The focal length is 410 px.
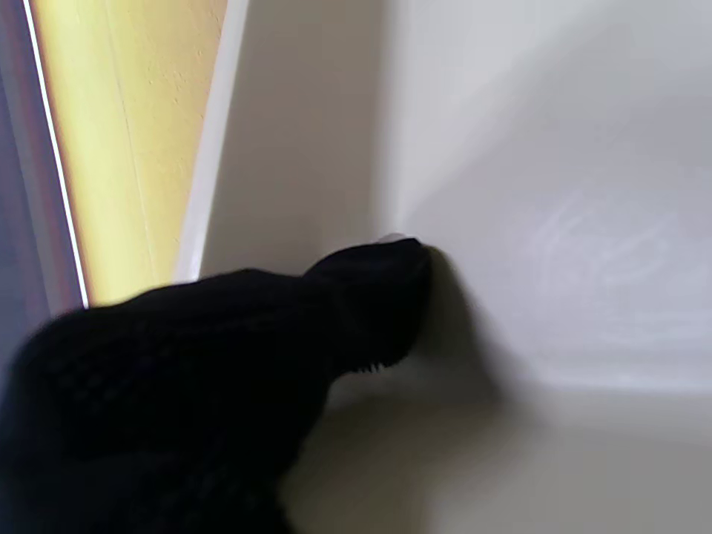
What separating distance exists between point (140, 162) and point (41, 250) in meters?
0.113

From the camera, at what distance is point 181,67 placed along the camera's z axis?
293 mm

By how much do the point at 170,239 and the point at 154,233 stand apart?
0.046ft

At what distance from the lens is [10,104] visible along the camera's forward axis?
296mm

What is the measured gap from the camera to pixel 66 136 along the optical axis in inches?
11.68

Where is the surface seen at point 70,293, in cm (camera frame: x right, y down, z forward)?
(-23.8, 2.2, 31.0)

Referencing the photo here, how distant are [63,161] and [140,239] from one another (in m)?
0.088

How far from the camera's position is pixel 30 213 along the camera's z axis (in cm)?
30.1

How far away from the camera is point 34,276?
1.001ft

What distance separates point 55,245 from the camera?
304 millimetres

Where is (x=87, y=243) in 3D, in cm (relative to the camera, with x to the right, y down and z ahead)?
(-22.0, -1.9, 30.8)

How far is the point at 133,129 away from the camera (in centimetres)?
29.7

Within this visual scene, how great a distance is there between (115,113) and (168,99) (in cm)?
4.5

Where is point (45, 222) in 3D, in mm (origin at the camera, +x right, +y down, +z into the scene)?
(-253, -36, 302)

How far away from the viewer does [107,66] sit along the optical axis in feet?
0.952

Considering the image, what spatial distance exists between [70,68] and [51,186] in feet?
0.305

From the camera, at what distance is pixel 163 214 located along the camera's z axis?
30.8 centimetres
